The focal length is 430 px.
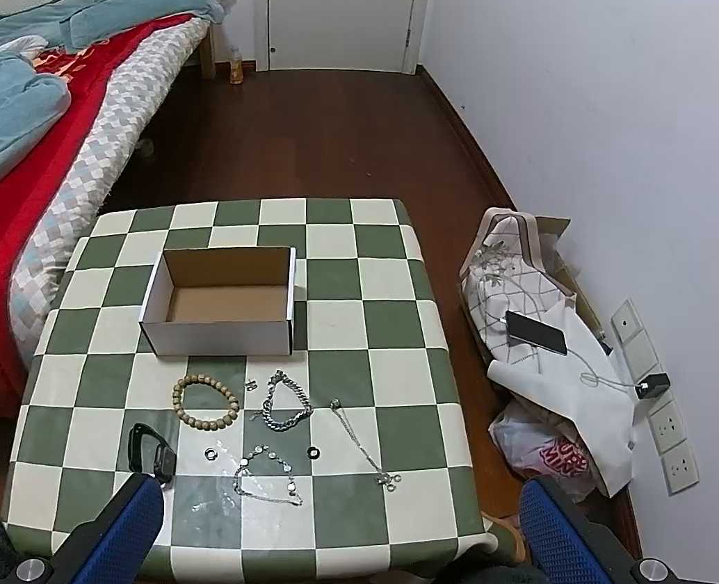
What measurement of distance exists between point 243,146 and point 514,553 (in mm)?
1649

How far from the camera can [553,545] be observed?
0.080m

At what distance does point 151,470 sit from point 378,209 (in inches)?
20.72

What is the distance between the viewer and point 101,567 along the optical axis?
0.061 m

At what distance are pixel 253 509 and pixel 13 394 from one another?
557 millimetres

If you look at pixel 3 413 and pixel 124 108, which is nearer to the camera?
pixel 3 413

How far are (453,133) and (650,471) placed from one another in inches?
64.48

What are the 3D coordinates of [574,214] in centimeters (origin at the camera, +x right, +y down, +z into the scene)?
(58.3, -22.8, 105.9)

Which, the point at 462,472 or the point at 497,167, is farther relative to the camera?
the point at 497,167

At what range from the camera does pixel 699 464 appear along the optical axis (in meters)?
0.581

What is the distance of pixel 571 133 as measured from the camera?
103.2 centimetres

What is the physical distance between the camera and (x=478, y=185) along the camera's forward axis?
1622 mm

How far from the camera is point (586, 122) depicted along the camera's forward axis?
95.8 cm

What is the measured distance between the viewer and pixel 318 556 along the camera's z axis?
1.185ft

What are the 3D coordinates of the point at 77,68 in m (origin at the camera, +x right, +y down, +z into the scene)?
(-0.990, -0.863, 1.155)

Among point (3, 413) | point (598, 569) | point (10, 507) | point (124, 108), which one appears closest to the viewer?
point (598, 569)

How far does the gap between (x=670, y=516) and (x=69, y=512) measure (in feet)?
3.395

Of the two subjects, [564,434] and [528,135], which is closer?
[564,434]

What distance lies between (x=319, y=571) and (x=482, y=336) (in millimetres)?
681

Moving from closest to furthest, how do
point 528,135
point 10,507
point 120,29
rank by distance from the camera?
point 10,507, point 528,135, point 120,29

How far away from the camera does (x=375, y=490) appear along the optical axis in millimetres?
414

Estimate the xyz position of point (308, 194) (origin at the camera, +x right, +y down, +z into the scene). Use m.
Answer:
(-0.172, -0.340, 1.451)

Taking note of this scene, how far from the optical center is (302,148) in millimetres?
1655
